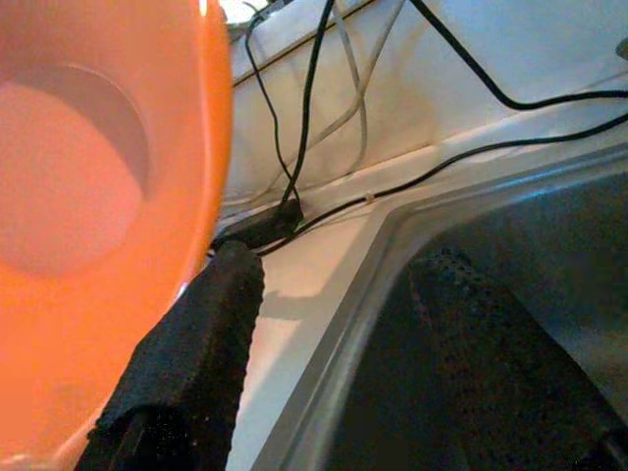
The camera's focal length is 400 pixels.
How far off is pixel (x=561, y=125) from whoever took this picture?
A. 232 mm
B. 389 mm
B. 389 mm
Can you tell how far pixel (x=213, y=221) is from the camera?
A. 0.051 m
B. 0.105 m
B. 0.105 m
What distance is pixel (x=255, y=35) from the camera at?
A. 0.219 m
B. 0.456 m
B. 0.456 m
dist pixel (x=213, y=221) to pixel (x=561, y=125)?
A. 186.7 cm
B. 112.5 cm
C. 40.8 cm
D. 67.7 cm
C. 40.8 cm
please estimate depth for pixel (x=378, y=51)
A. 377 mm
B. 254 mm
A. 377 mm
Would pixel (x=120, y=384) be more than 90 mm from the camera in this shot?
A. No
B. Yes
A. No
